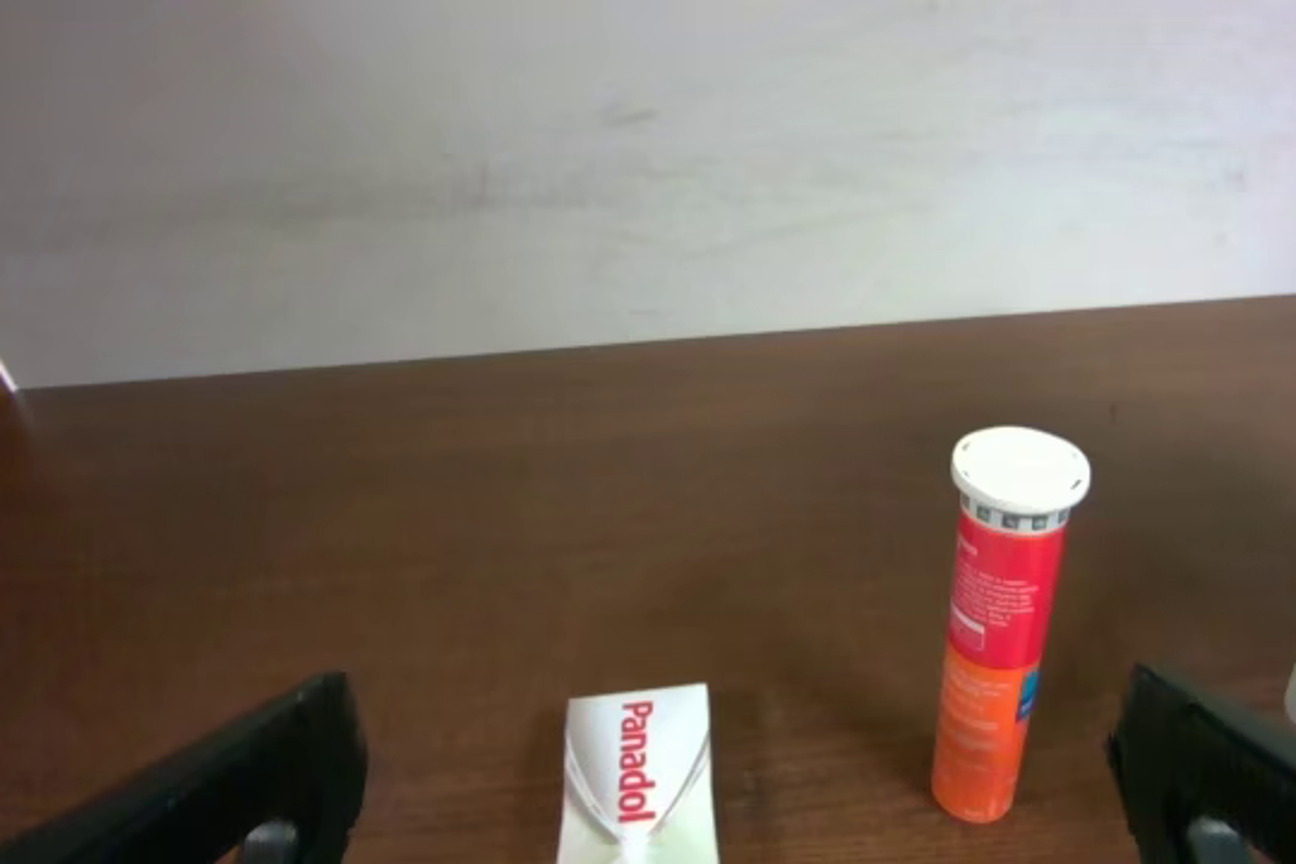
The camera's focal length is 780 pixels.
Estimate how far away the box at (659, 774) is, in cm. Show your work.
Physical span ≈ 4.8 cm
Opposite edges: (565, 774), (711, 774)
Span in the image = 711 - 565 = 146 px
Distance from the camera = focal length × physical span / span in the image = 780 × 4.8 / 146 = 25.6 cm
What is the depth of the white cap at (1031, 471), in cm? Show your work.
Physical span ≈ 3.4 cm
Opposite edges: (954, 471), (1088, 471)
Span in the image = 1088 - 954 = 134 px
Distance from the camera = focal length × physical span / span in the image = 780 × 3.4 / 134 = 19.8 cm
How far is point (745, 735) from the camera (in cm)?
29.5
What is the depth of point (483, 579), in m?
0.384
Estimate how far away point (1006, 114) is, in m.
0.557
